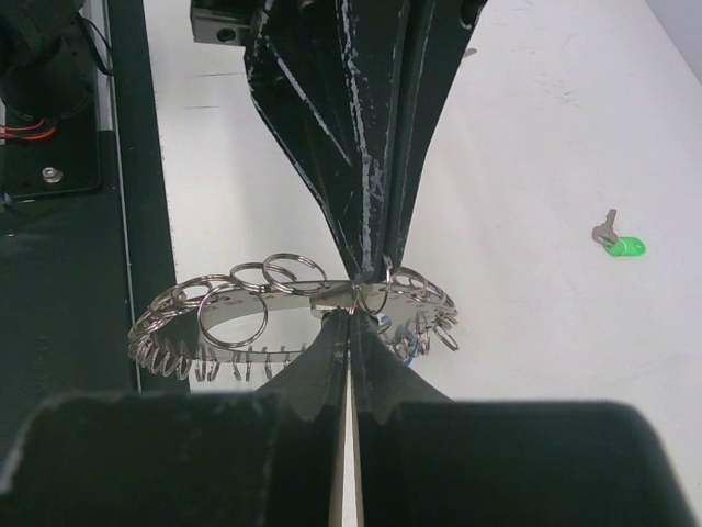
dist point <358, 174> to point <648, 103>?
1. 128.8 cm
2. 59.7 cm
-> 2.
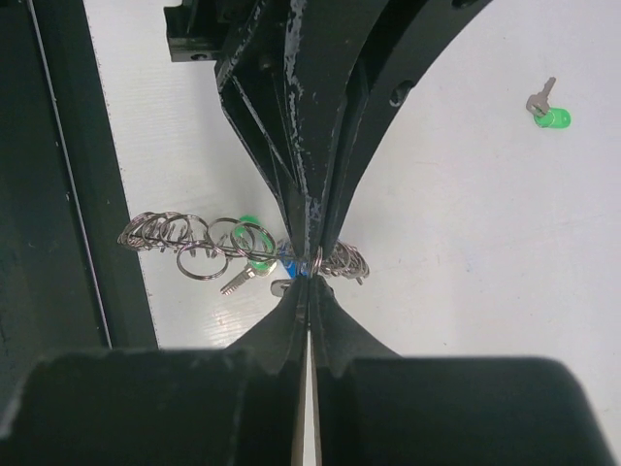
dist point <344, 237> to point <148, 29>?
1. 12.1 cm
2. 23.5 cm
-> 2.
